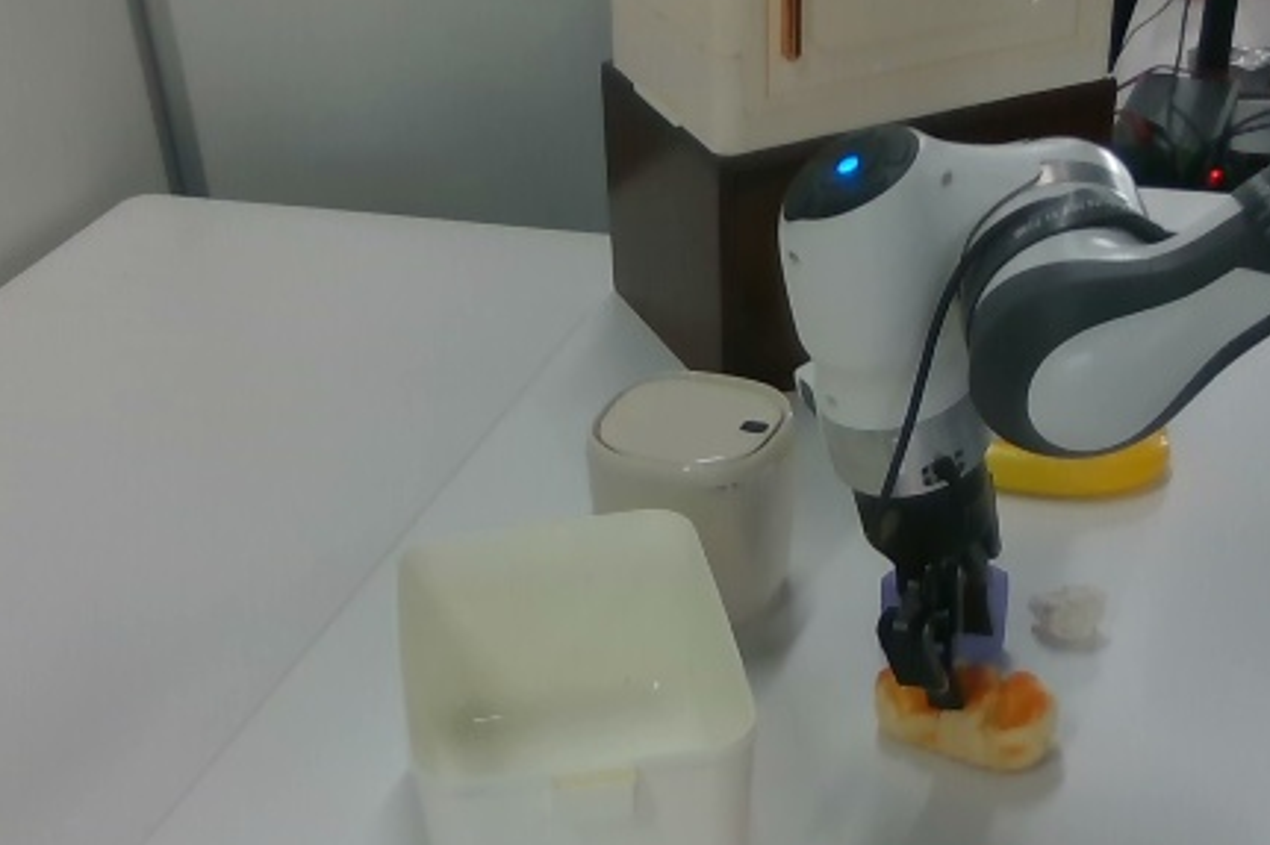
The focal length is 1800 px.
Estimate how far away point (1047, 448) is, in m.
0.837
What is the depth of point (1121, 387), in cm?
80.0
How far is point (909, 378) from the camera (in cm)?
90.6
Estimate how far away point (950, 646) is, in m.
1.041
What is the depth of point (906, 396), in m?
0.912
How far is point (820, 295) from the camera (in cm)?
88.0
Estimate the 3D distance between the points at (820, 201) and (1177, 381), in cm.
18.7
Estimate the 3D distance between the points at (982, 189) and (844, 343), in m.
0.097
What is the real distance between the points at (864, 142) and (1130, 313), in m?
0.165
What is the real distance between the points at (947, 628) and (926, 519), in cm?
8.6
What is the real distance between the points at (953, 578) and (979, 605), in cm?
8.6
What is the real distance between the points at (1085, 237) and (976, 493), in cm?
19.1
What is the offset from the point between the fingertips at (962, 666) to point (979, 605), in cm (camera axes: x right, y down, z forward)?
1.0, -3.8, -0.4
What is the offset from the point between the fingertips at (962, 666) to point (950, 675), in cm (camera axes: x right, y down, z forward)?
-1.6, 0.5, -4.3
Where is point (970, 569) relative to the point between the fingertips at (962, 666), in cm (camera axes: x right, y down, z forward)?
-0.2, -5.8, -3.6
